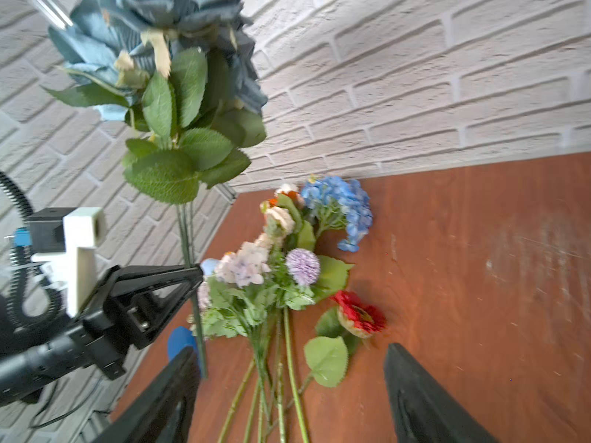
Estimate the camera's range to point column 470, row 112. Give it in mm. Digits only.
452
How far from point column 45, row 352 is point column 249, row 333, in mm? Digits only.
330
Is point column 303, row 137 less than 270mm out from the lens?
No
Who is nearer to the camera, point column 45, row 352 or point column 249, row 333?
point column 45, row 352
